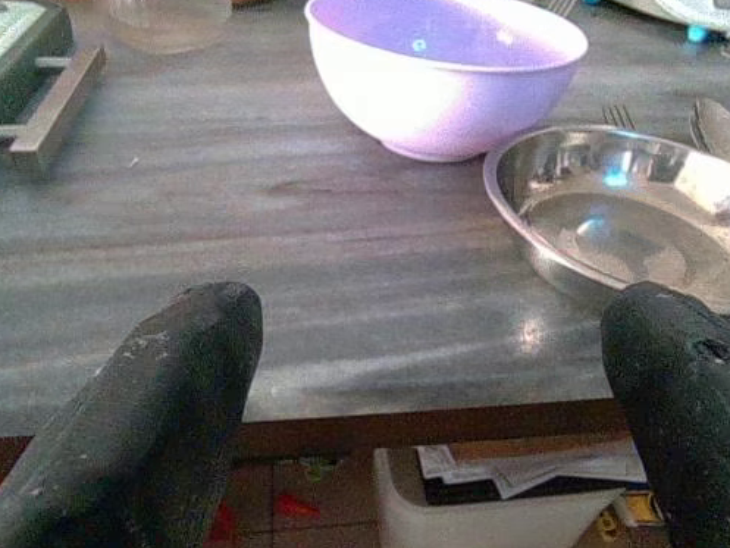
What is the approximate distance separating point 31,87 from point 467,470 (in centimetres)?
56.8

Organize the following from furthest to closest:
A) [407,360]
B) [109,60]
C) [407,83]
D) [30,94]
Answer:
1. [109,60]
2. [30,94]
3. [407,83]
4. [407,360]

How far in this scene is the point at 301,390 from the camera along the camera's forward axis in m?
0.18

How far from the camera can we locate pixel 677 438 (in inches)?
2.90

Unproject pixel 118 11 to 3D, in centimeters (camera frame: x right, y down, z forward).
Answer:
(-15.5, -16.5, 37.5)

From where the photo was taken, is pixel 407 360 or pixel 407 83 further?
pixel 407 83

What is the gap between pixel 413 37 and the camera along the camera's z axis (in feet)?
1.10

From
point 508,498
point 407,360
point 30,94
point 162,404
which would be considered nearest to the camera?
point 162,404

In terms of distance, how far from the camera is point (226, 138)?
0.30 m

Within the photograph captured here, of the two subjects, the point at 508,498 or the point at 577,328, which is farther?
the point at 508,498

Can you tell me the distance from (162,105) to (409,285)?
0.19 metres

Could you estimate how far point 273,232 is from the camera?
0.24 meters

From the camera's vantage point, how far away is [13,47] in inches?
12.58

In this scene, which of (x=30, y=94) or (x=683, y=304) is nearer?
(x=683, y=304)

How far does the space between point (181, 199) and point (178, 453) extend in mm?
200

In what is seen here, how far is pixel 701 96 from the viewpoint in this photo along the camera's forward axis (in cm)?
41.7

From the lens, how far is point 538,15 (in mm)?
314

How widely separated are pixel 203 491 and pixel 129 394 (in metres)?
0.02

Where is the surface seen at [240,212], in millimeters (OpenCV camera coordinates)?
(-52, -26, 249)

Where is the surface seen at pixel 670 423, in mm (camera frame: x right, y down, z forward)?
(41, 20, 75)

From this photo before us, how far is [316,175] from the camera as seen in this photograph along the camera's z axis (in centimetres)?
27.7

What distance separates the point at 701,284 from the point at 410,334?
0.13 meters

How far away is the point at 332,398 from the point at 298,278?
5.3cm
